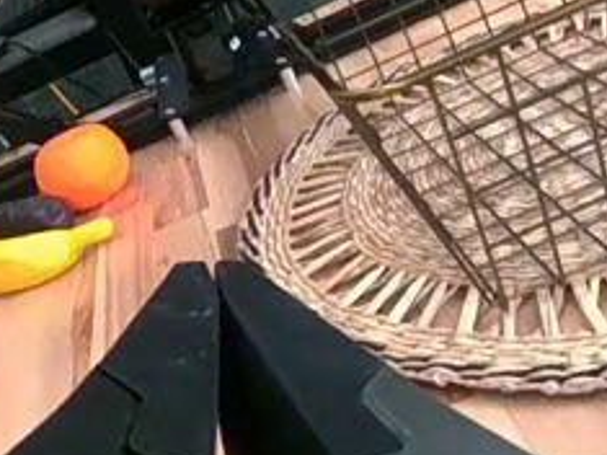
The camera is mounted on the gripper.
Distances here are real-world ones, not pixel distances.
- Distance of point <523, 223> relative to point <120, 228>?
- roughly 29.9 cm
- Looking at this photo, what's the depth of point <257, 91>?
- roughly 73.7 cm
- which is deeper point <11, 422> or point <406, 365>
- point <11, 422>
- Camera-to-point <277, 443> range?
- roughly 7.6 cm
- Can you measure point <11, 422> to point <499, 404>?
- roughly 25.4 cm
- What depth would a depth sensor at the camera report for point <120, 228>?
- roughly 61.1 cm
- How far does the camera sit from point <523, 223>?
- roughly 43.0 cm
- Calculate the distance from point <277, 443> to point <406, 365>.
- roughly 30.4 cm
